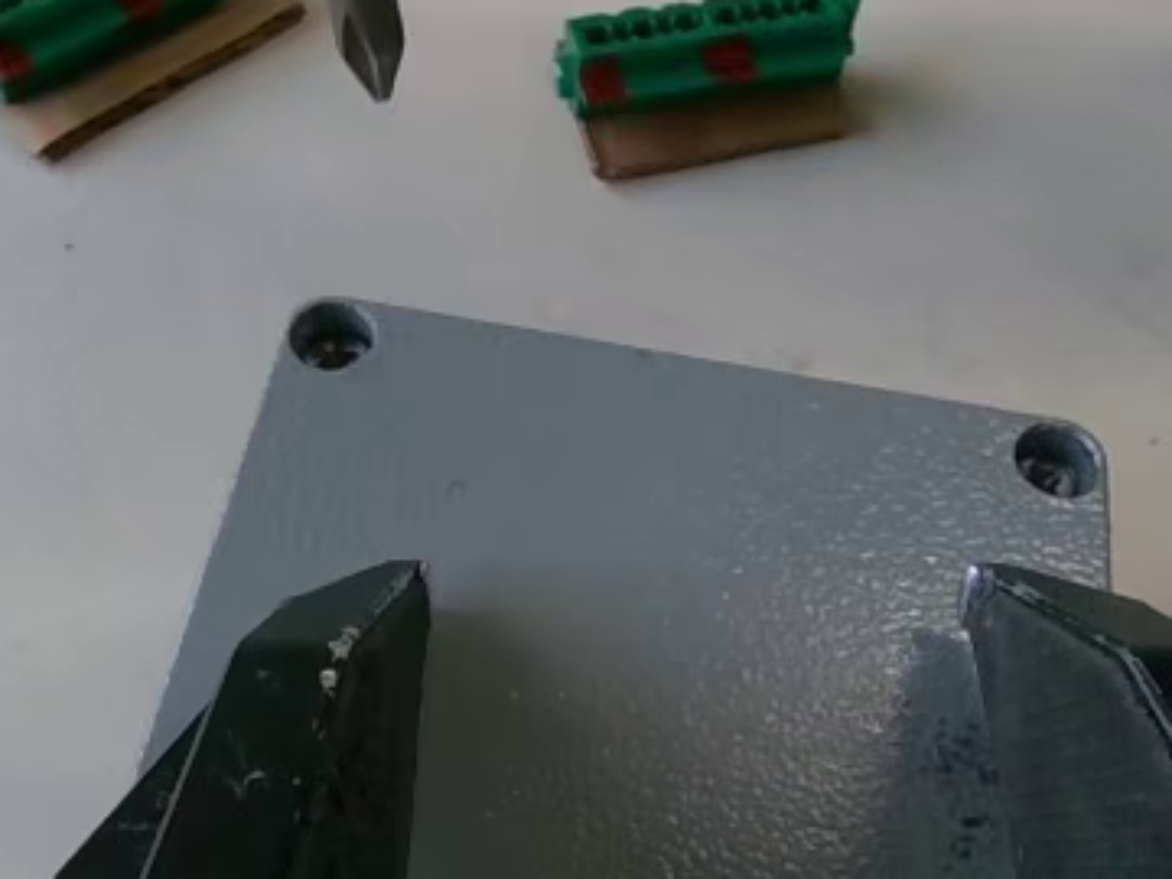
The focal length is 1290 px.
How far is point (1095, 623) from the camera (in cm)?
8.1
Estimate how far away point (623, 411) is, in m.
0.108
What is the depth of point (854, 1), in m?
0.197
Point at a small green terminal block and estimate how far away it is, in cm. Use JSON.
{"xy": [649, 56], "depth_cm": 19.3}
